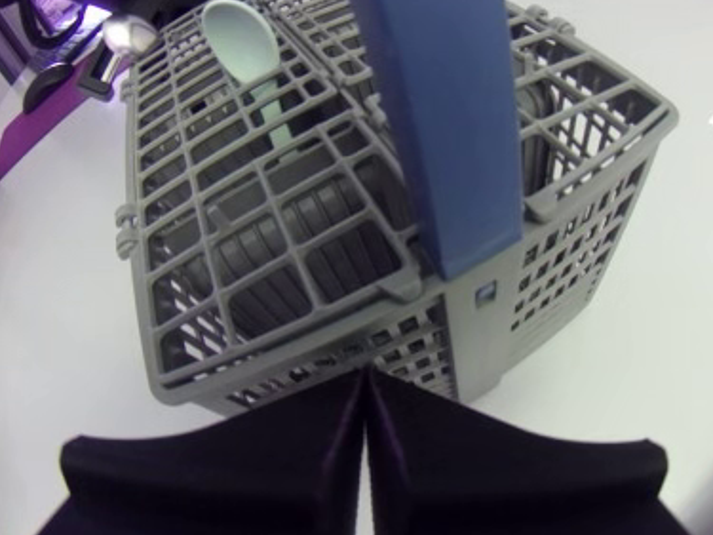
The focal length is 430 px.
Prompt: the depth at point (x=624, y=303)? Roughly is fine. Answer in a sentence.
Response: Point (x=624, y=303) sits about 18 cm away.

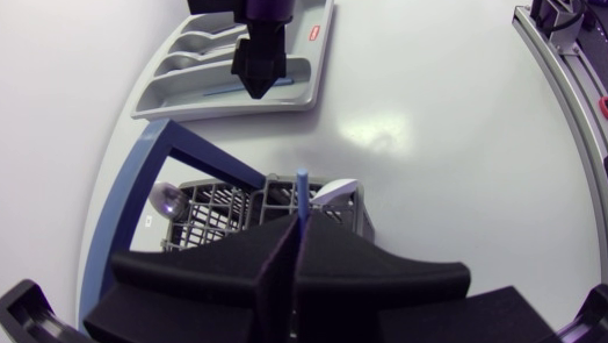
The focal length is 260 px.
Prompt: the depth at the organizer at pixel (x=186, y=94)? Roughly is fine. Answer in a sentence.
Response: The organizer at pixel (x=186, y=94) sits about 45 cm away.

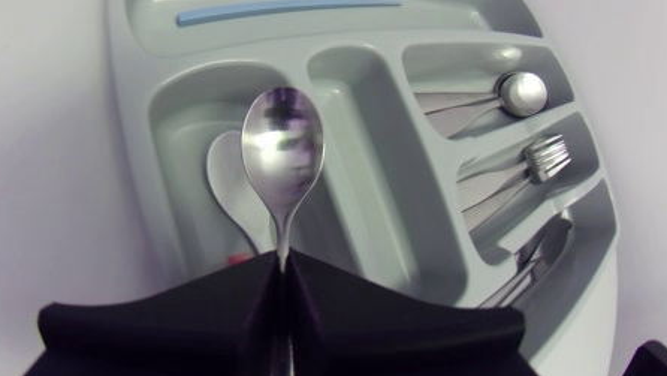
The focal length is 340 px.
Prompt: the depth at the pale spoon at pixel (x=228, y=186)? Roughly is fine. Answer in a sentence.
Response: The pale spoon at pixel (x=228, y=186) sits about 15 cm away.

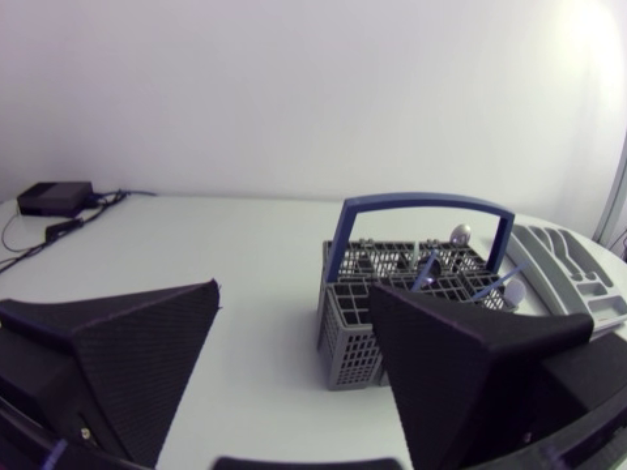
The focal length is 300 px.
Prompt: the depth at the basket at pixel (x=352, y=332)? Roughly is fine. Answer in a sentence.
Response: The basket at pixel (x=352, y=332) sits about 26 cm away.

